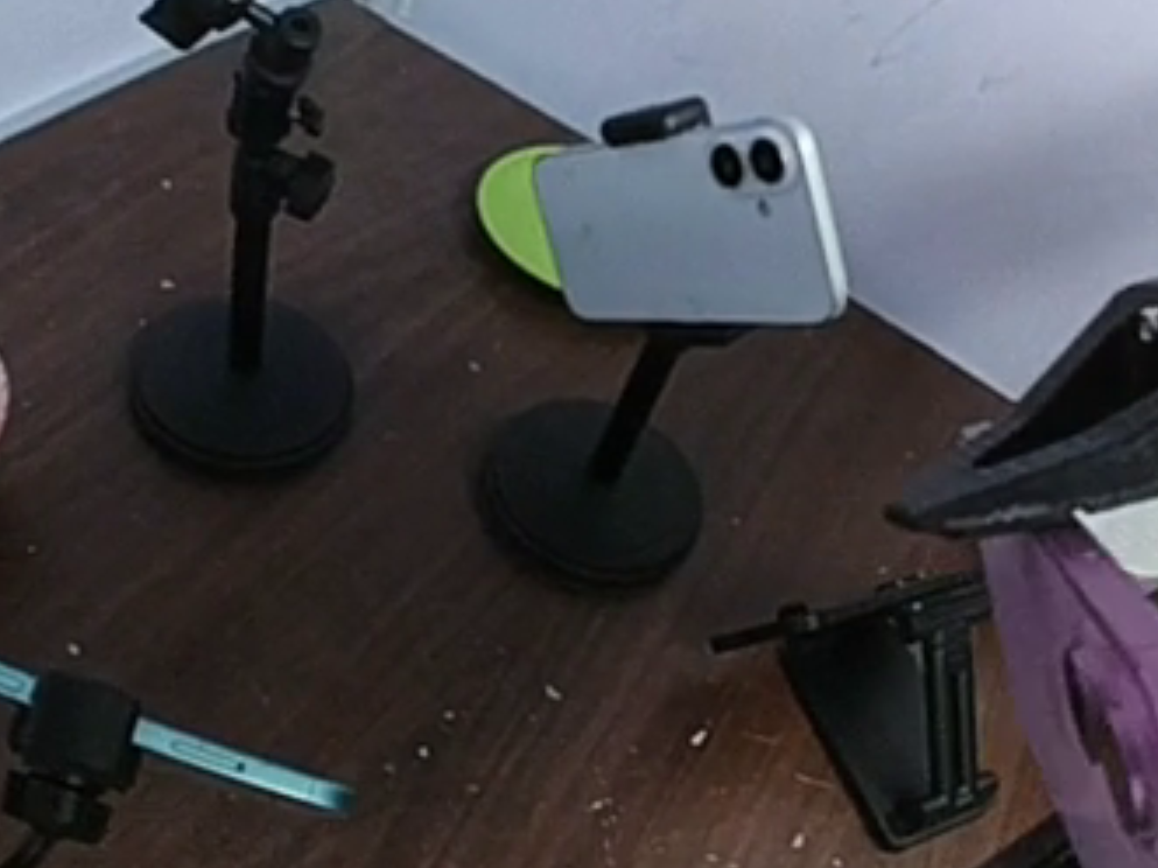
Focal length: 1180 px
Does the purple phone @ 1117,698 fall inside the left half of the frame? No
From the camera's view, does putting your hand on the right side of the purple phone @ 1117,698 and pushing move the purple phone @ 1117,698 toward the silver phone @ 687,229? Yes
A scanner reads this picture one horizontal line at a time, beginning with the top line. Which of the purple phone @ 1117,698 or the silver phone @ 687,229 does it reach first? The silver phone
